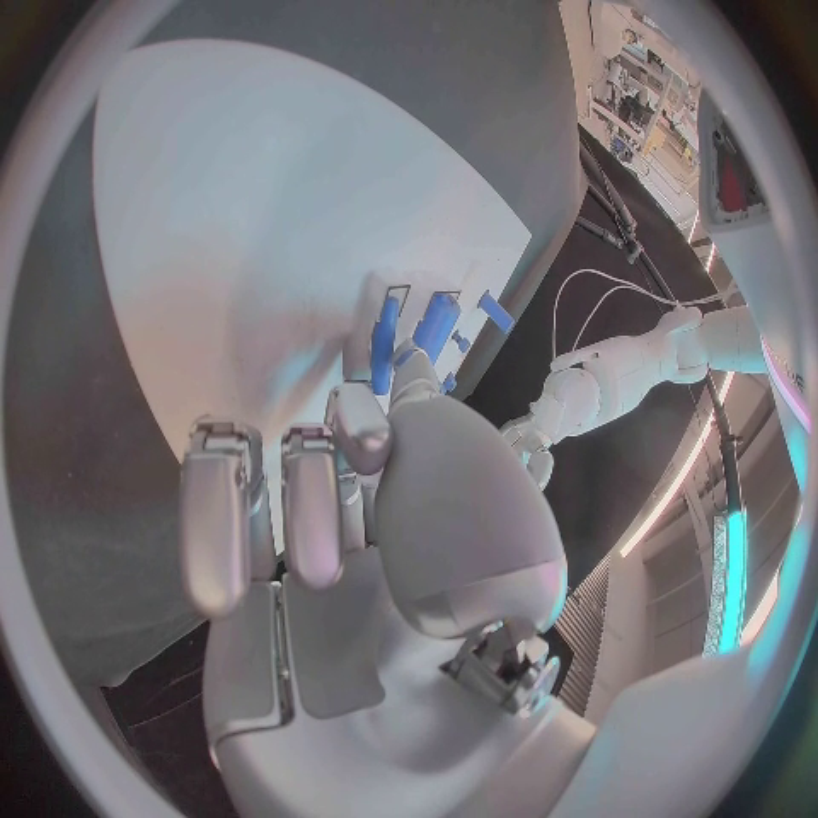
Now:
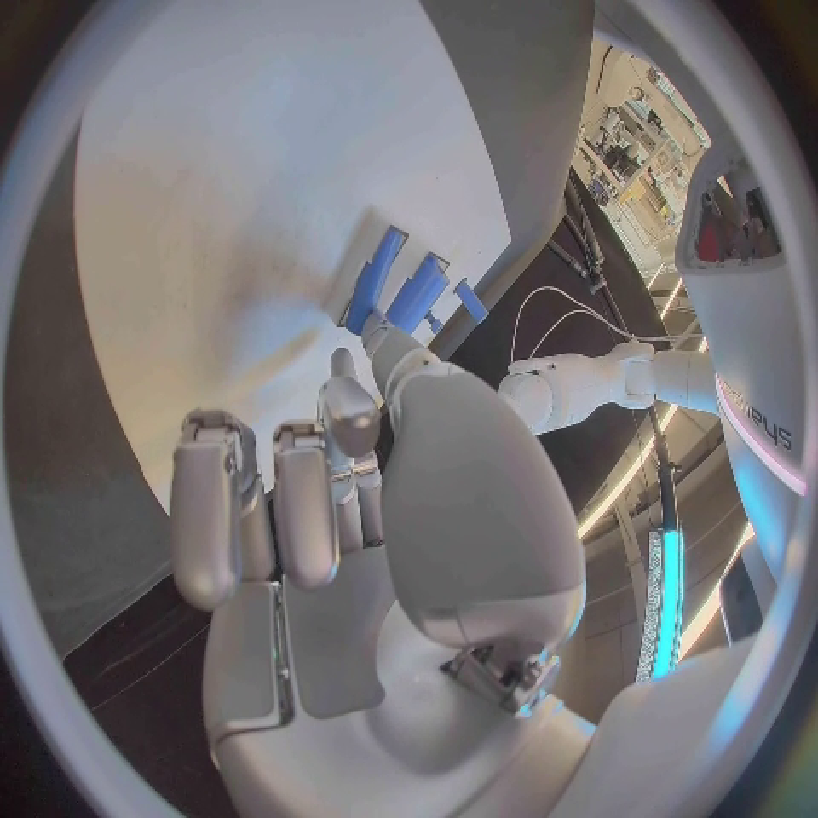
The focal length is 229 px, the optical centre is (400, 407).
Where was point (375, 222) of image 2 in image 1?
[377, 285]
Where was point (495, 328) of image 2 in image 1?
[532, 327]
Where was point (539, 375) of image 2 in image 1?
[583, 368]
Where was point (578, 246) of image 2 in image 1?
[608, 215]
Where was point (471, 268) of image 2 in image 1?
[492, 278]
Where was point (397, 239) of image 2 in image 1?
[399, 294]
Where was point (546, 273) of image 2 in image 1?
[579, 254]
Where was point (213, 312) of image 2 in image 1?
[254, 395]
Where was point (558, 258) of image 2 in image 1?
[589, 234]
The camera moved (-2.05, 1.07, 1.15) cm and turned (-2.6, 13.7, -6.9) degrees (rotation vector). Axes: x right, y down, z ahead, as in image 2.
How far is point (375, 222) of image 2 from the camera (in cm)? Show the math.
Match in image 1: (377, 285)
Lens distortion: too large to triangulate
Depth: about 9.5 cm
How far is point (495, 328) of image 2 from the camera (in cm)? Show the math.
Match in image 1: (532, 327)
Lens distortion: too large to triangulate
Depth: about 67.8 cm
